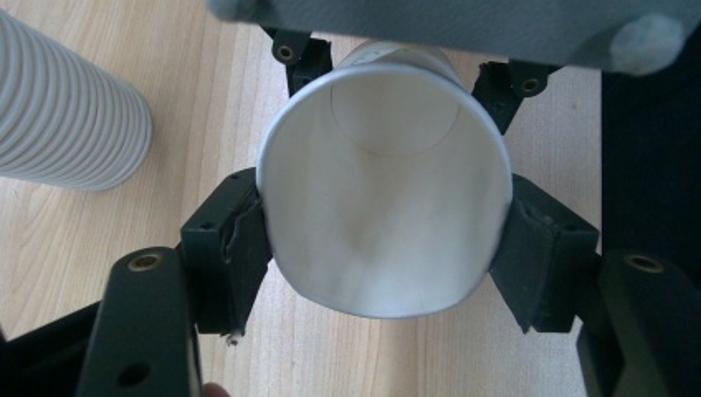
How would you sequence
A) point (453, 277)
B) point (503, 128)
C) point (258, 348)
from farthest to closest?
point (258, 348), point (503, 128), point (453, 277)

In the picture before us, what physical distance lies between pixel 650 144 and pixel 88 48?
0.371 m

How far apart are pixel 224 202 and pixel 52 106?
0.441 ft

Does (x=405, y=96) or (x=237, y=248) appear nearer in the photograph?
(x=237, y=248)

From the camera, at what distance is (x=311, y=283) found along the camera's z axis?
99 mm

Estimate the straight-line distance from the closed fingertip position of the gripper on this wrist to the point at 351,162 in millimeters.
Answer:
33

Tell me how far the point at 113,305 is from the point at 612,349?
8.9 centimetres

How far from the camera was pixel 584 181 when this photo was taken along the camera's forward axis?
18.5 centimetres

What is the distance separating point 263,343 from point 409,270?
0.125m

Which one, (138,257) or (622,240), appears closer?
(138,257)

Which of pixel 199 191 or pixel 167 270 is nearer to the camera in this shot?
pixel 167 270

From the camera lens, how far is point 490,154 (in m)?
0.089

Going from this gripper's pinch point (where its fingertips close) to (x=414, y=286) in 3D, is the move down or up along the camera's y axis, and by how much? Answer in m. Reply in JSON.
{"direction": "down", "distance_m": 0.030}

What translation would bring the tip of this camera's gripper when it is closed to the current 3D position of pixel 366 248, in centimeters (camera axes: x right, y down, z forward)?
(0.0, 2.0, 0.6)

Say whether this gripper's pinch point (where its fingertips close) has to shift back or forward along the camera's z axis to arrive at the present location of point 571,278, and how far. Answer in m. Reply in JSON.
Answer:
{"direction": "back", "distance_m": 0.033}

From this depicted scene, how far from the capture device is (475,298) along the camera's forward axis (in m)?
0.185

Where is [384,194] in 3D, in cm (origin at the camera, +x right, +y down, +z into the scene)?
(1.2, -0.2, 13.2)

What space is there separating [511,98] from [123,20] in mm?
251

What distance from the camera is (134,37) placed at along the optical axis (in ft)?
0.759

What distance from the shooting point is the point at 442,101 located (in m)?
0.127

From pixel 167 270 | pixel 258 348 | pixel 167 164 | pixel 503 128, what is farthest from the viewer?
pixel 167 164

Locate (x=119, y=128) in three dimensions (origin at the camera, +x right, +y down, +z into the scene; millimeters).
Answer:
(-127, -39, 196)

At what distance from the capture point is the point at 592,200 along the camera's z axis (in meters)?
0.184

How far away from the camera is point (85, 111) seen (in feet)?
0.573

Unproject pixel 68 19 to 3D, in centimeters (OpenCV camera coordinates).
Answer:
(-19.0, -12.1, 24.0)

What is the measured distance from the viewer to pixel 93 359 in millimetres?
51

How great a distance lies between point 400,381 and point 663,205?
0.197 m
